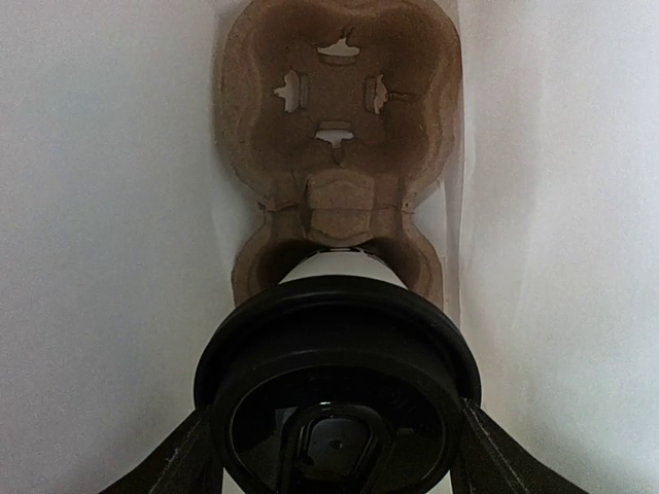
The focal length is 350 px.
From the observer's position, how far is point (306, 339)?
0.260 ft

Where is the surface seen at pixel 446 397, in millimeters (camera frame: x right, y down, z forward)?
(28, 37, 77)

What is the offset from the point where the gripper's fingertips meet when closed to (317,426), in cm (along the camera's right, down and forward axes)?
(-0.5, -0.7, -1.4)

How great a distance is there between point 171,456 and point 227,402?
0.065 ft

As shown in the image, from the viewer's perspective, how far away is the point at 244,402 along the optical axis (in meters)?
0.079

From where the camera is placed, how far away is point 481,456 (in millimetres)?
71

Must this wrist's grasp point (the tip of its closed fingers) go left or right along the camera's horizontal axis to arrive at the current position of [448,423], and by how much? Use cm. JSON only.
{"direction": "right", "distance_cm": 2.9}

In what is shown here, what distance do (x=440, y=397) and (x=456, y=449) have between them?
0.021 meters

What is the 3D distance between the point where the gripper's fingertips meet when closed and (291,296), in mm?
41

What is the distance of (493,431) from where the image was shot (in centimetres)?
7.1

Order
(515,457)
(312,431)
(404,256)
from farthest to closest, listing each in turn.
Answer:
(404,256) → (312,431) → (515,457)

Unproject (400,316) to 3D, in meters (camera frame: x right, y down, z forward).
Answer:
(0.018, 0.019, 0.088)

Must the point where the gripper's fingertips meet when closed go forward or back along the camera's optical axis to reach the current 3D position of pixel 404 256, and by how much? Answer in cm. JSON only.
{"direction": "forward", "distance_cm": 6.5}

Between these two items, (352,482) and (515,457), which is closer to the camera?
(515,457)

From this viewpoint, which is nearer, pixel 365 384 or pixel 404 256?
pixel 365 384

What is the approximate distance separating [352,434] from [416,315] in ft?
0.115

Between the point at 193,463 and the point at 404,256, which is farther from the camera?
the point at 404,256

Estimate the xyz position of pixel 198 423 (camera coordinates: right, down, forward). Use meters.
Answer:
(-0.035, 0.048, 0.081)

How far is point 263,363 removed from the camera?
2.99 inches

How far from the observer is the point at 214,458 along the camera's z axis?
8.4cm

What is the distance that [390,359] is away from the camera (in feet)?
0.248

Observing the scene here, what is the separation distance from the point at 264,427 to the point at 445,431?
4.7cm

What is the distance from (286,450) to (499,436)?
54mm

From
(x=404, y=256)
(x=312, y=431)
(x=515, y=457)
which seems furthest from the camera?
(x=404, y=256)

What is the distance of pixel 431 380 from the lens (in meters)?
0.076

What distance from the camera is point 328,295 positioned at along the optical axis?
0.087 m
